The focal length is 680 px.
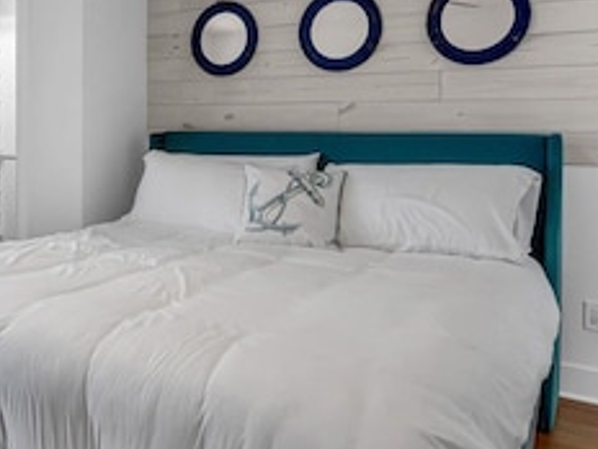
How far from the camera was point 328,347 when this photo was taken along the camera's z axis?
1689 millimetres

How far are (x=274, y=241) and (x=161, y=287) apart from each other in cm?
96

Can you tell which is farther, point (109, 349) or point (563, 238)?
point (563, 238)

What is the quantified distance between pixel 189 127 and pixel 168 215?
0.85 m

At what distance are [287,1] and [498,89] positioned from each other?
1.15 meters

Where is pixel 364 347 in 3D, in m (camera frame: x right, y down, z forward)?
(0.13, 0.27, 1.70)

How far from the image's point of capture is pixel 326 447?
4.62 ft

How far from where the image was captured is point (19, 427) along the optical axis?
5.65 feet

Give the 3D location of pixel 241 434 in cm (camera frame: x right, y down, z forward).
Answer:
(-14, 42, 147)

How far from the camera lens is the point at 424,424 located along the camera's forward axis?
142 cm

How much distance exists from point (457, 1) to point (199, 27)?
141 centimetres

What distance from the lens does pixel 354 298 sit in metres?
2.15

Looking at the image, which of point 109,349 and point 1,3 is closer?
point 109,349

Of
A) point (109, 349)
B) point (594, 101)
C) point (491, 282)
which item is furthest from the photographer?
point (594, 101)

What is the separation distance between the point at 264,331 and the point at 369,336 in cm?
25

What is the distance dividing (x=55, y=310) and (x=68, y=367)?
23 centimetres

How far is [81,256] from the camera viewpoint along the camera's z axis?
2556 millimetres

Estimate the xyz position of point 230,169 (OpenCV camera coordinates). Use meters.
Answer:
(-0.36, -0.28, 3.33)

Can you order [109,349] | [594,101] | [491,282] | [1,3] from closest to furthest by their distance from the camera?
1. [109,349]
2. [491,282]
3. [594,101]
4. [1,3]

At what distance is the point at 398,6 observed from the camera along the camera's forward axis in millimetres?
3432

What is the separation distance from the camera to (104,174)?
3.80 metres

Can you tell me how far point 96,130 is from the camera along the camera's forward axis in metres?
3.69

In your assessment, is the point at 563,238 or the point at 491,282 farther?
the point at 563,238
